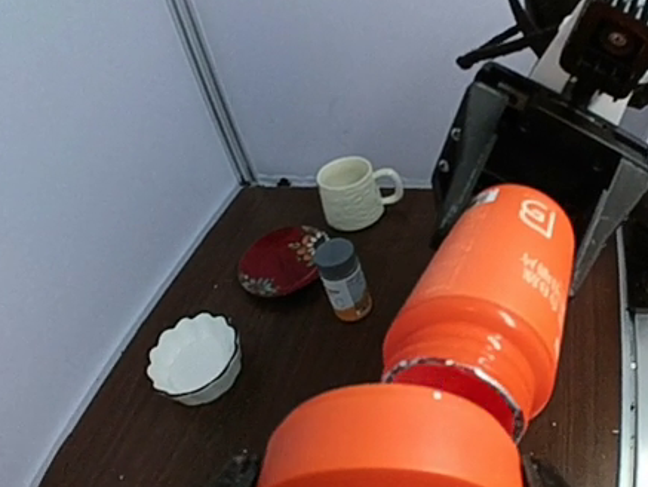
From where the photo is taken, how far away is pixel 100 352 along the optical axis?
742 mm

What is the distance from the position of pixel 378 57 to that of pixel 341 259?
1.238 ft

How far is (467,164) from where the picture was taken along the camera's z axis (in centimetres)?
20.2

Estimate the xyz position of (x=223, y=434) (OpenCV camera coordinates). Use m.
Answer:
(-0.129, 0.236, 0.586)

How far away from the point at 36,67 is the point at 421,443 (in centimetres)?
75.1

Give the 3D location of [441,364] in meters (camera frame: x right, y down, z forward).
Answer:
(0.028, 0.029, 0.116)

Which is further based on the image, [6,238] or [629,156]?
[6,238]

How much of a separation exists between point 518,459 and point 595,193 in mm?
183

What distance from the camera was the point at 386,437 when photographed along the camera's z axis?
0.073 metres

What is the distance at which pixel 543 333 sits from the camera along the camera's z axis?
0.123 m

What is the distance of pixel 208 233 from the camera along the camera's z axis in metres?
0.927

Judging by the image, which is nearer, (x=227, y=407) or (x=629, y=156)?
(x=629, y=156)

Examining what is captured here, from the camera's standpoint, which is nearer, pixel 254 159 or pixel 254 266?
pixel 254 266

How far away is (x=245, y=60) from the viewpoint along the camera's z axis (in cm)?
89.0

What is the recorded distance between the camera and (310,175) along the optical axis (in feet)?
3.342

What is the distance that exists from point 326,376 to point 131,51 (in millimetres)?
614

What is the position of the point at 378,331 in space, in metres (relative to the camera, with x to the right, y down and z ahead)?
(0.070, 0.115, 0.641)

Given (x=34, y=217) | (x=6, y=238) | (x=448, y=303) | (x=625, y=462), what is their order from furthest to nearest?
(x=34, y=217)
(x=6, y=238)
(x=625, y=462)
(x=448, y=303)

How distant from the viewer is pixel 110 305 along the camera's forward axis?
0.764 m

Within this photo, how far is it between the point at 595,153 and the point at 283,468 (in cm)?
20.2

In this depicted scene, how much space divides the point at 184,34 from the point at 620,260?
84.1 cm

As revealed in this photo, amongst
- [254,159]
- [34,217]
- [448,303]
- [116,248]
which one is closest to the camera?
[448,303]

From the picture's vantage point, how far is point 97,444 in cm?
61.8
